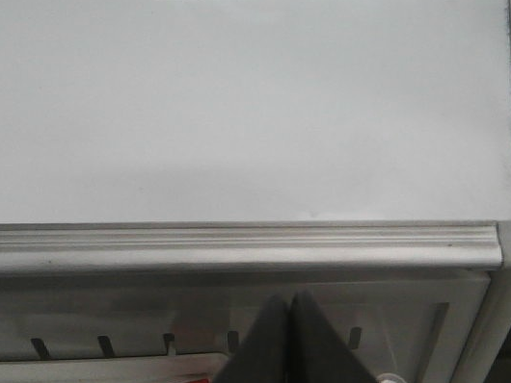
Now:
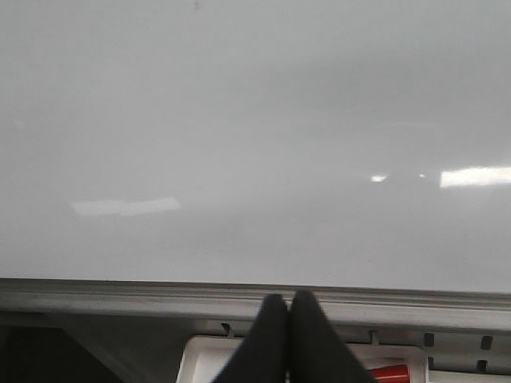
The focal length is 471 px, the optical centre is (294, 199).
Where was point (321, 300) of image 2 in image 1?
[74, 239]
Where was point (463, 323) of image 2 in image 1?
[249, 258]
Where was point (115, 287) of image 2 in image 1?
out of view
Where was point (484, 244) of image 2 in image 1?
[274, 167]
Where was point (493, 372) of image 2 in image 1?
hidden
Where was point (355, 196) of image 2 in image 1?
[128, 108]
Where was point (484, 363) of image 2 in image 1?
hidden
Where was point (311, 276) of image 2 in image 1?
[64, 208]
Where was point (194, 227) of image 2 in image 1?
out of view
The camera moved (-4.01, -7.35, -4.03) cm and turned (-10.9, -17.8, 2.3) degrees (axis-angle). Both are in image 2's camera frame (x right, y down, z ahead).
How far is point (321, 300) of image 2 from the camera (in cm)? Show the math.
Match in image 1: (74, 239)
Lens distortion: small
With the camera's turn undone = (74, 239) rotated by (10.9, 17.8, -2.3) degrees = (234, 154)
Parallax in y = 154 − 300 = -146 px
Pixels from centre = 154 − 199 = -45 px
Depth = (focal length × move down − pixels from centre × move ahead) / parallax = (471 × (-7.35) − (-45) × (-4.03)) / (-146) = (-3461.85 − 181.35) / (-146) = -3643.2 / (-146) = 25.0 cm
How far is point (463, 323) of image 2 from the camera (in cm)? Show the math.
Match in image 1: (249, 258)
Lens distortion: small
With the camera's turn undone = (249, 258) rotated by (10.9, 17.8, -2.3) degrees = (398, 166)
Parallax in y = 166 − 323 = -157 px
Pixels from centre = 166 − 199 = -33 px
Depth = (focal length × move down − pixels from centre × move ahead) / parallax = (471 × (-7.35) − (-33) × (-4.03)) / (-157) = (-3461.85 − 132.99) / (-157) = -3594.84 / (-157) = 22.9 cm
